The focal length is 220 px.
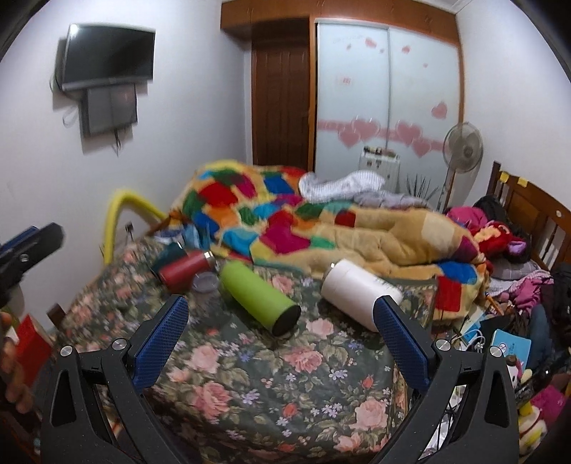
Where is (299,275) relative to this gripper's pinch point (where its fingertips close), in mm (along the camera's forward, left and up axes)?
(343, -43, -49)

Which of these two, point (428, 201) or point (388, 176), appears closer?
point (388, 176)

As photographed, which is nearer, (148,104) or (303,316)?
(303,316)

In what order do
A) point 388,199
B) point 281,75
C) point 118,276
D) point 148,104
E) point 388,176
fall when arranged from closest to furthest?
1. point 118,276
2. point 388,199
3. point 148,104
4. point 388,176
5. point 281,75

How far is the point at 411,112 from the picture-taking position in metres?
1.563

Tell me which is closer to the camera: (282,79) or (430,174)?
(430,174)

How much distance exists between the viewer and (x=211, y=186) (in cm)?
91.0

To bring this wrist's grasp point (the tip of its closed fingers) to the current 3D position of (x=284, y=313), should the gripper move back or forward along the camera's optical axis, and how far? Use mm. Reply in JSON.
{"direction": "forward", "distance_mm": 195}

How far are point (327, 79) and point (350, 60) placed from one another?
1.040 feet

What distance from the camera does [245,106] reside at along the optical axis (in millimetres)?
2598

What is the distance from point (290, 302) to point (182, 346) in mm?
207

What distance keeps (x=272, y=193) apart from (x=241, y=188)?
0.171 m

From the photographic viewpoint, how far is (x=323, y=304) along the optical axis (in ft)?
1.321

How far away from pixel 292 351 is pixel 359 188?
0.809 metres

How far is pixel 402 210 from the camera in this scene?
0.740 metres

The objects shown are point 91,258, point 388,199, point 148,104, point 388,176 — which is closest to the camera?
point 388,199

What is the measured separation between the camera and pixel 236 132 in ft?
8.423

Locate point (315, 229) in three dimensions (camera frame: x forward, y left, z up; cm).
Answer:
(79.5, -13.2, 2.4)

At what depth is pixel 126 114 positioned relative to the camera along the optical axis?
98.2 cm

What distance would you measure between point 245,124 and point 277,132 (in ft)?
1.562

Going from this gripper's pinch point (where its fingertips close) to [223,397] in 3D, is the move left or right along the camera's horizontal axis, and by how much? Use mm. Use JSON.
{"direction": "left", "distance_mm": 82}

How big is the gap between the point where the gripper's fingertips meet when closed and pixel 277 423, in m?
0.238

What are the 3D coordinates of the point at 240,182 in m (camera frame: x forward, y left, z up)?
(0.999, 0.179, 0.250)

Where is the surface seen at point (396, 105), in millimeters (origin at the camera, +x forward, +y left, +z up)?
(1593, -1109, 1226)

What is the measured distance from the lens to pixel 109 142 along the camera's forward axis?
0.987 meters

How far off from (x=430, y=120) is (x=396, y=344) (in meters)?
2.315

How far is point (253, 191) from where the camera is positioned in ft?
3.384
